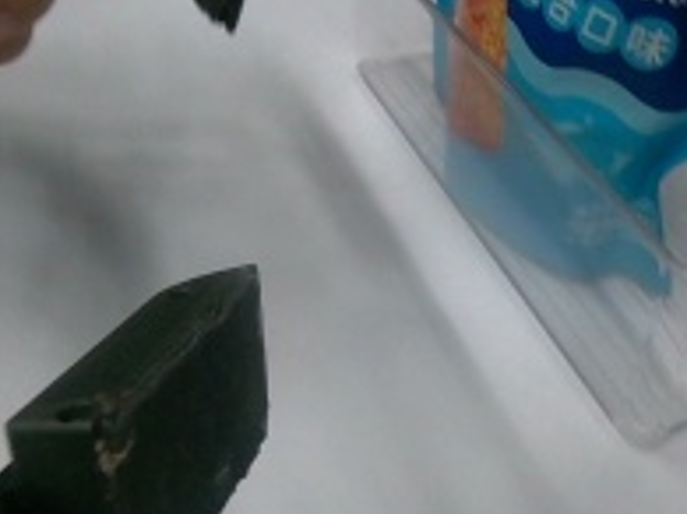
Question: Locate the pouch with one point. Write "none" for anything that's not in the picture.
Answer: (604, 15)

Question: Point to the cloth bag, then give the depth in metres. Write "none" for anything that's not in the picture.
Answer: none

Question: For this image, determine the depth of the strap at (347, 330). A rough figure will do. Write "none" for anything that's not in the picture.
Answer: none

